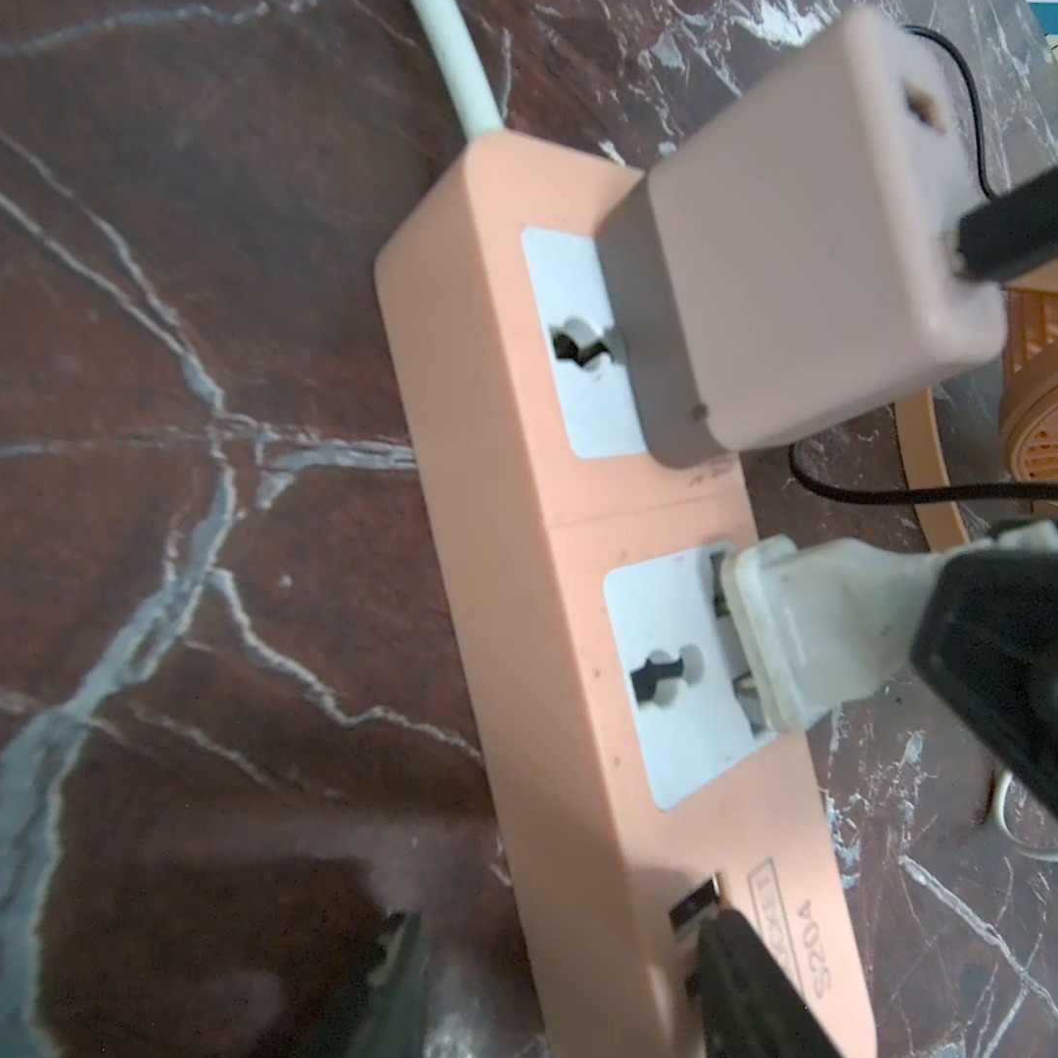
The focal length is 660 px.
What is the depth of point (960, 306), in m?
0.076
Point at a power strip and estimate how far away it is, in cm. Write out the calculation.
Position in the image: (655, 801)
Endpoints: (507, 132), (693, 956)
Size in the image = √((693 − 507)² + (956 − 132)²) = 845 px
Real size ≈ 11.6 cm
Distance from the camera = focal length × real size / size in the image = 660 × 11.6 / 845 = 9.1 cm
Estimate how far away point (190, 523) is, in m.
0.092
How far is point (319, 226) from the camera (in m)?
0.111
